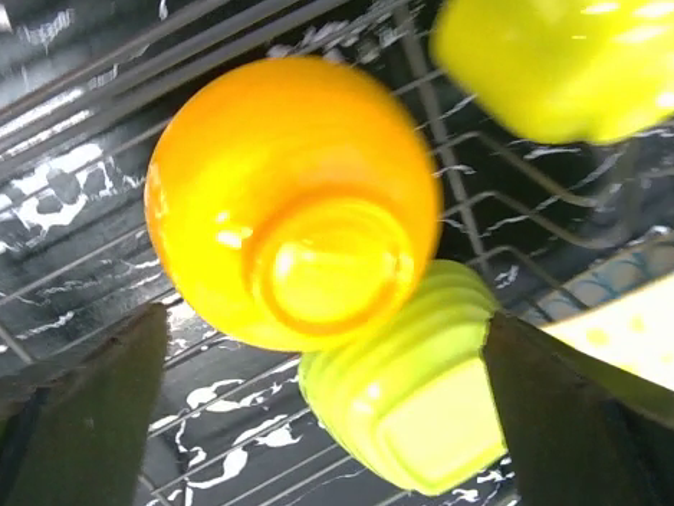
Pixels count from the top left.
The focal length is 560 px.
- What's the distance to pixel (x=107, y=109) from the camera position?
- 0.213 m.
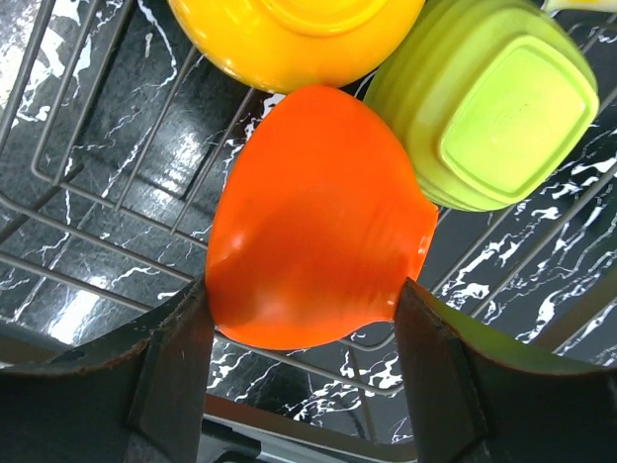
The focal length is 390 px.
- What's the distance to pixel (x=429, y=188) from the camera position?
- 0.186 m.
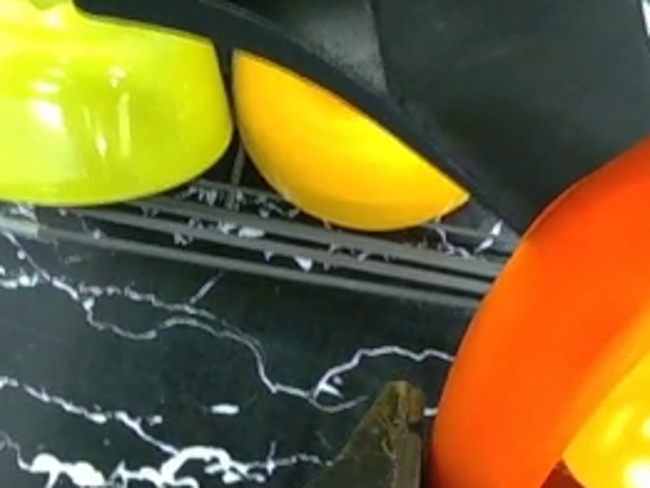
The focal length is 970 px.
- What's the distance to pixel (x=215, y=56) from the camera position?
- 0.351 m.
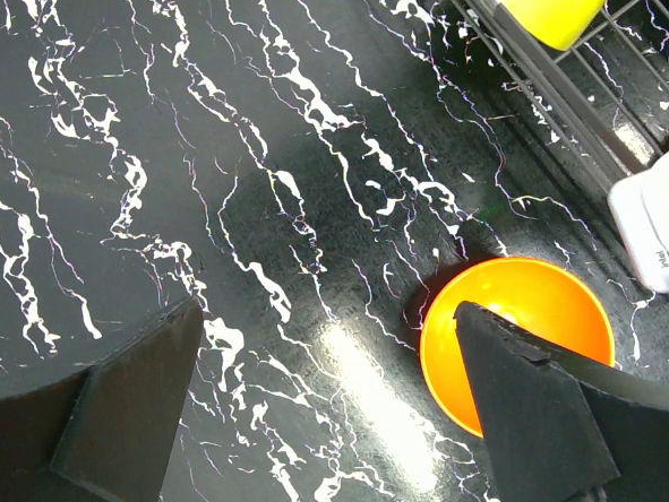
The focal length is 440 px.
- What's the distance to pixel (x=547, y=284) from the camera position?
- 0.278 m.
